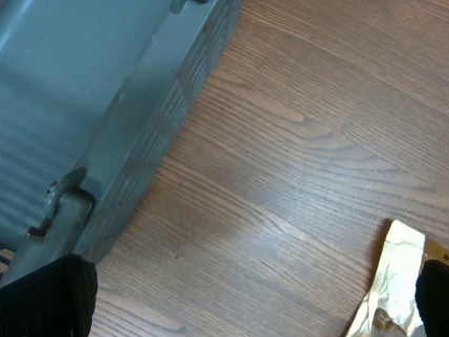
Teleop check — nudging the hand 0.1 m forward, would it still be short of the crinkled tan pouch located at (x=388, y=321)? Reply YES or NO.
YES
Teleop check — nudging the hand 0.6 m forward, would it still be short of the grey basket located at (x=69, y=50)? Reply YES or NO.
NO
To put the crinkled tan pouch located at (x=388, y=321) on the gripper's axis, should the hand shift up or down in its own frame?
Down
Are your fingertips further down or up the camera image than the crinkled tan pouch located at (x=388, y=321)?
Up
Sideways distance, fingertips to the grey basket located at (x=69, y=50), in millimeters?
Left: 216 mm
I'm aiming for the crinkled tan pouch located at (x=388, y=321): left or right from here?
Right
